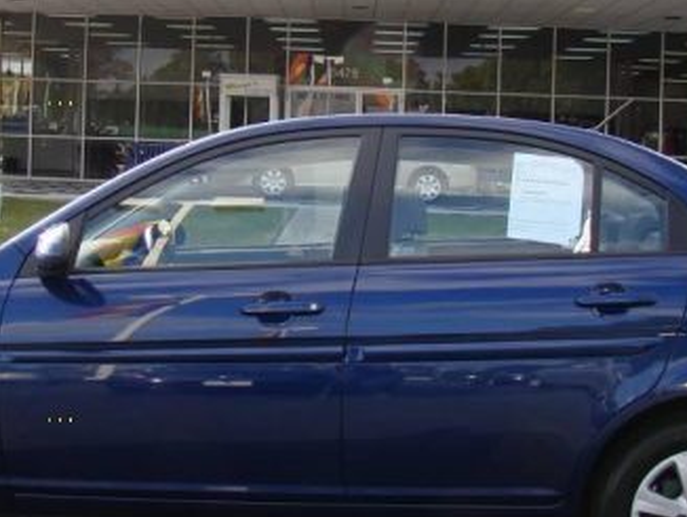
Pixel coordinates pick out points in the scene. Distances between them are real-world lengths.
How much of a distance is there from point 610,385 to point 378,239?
898mm

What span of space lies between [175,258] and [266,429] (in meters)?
0.68

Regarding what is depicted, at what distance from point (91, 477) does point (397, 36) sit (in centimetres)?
2291

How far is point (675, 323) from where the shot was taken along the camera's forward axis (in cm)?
386

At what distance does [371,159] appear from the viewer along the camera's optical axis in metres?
4.05

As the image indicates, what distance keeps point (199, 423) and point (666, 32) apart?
2410cm

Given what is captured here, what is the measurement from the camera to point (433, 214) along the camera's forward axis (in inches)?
158

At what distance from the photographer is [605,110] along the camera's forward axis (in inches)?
1026

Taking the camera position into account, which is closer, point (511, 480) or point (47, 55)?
point (511, 480)

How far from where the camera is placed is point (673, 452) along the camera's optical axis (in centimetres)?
387

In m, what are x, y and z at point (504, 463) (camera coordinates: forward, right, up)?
(3.83, 0.53, -0.67)

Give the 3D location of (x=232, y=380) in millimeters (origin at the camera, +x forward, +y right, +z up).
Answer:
(3774, -363, -399)

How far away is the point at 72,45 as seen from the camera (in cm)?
2633

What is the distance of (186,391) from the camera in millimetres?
3781

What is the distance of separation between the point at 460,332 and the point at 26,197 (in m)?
19.5

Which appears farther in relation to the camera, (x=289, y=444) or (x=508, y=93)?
(x=508, y=93)

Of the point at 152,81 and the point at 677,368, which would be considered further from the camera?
the point at 152,81

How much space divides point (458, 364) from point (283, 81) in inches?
895

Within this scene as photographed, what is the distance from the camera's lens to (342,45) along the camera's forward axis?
85.1 feet

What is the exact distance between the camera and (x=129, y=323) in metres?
3.81

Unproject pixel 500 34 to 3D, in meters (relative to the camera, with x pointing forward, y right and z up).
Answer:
(25.80, 3.55, 5.06)
